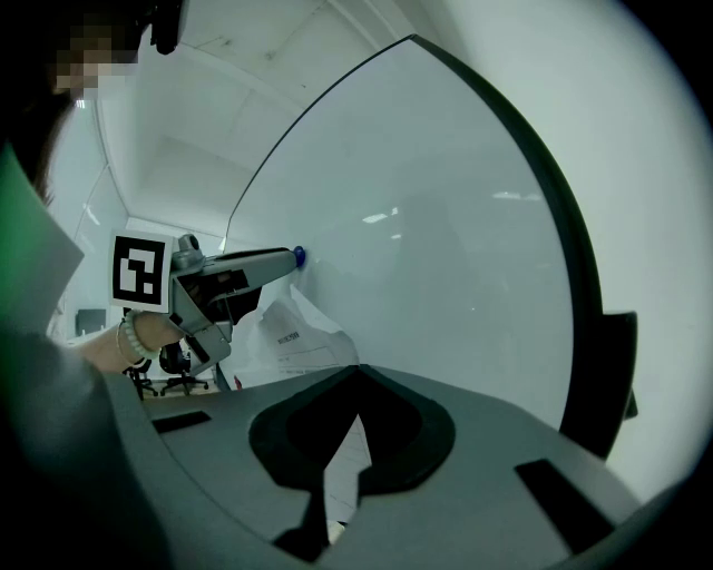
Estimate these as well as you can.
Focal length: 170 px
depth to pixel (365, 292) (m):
0.140
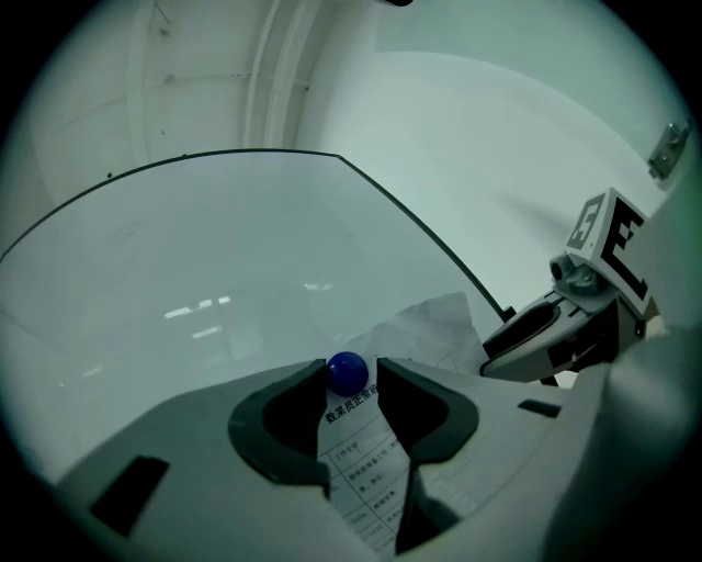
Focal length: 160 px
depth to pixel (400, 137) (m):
0.680
